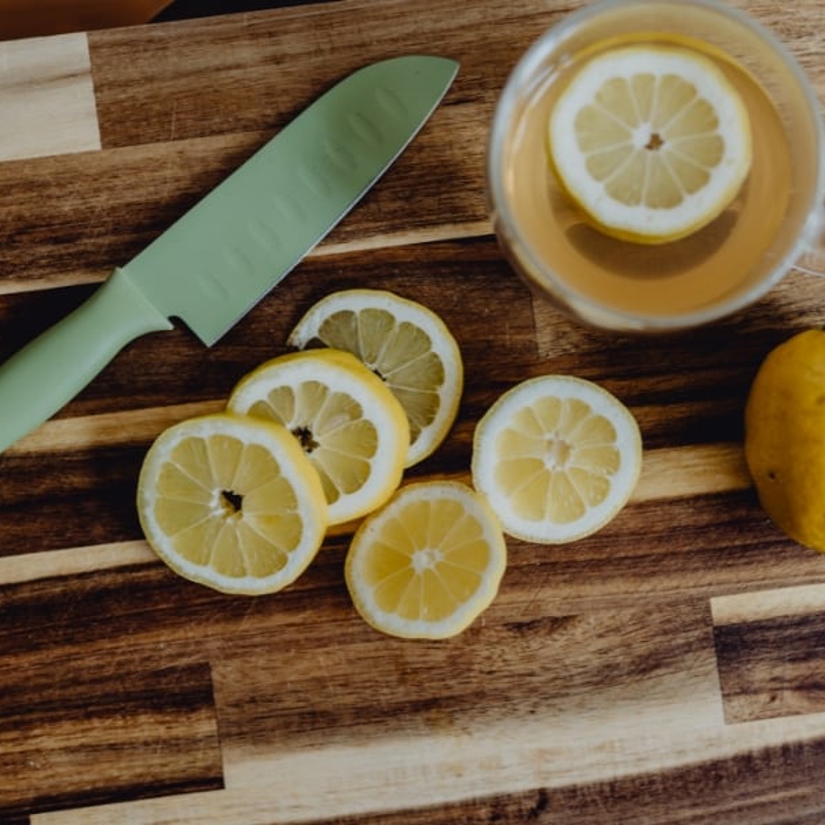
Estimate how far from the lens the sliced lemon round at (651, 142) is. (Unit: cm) 50.9 cm
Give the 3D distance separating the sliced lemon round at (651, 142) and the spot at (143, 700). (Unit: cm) 25.2 cm
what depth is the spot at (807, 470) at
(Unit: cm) 51.9 cm
